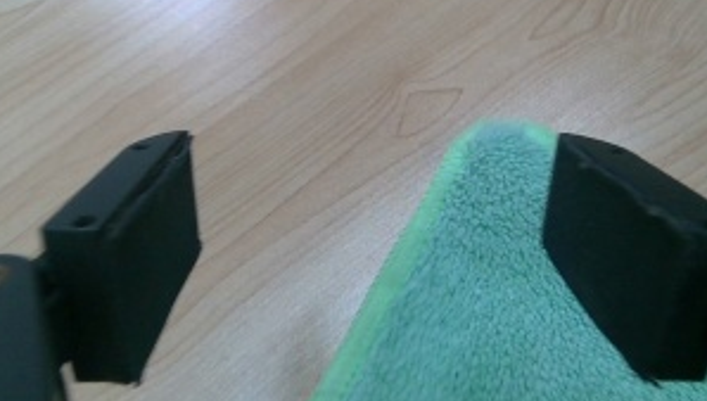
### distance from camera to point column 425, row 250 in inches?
~6.6 in

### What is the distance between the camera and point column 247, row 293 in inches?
~6.5 in

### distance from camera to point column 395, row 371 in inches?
~5.7 in

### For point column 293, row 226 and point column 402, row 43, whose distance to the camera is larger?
Point column 402, row 43

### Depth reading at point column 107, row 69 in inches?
~8.3 in

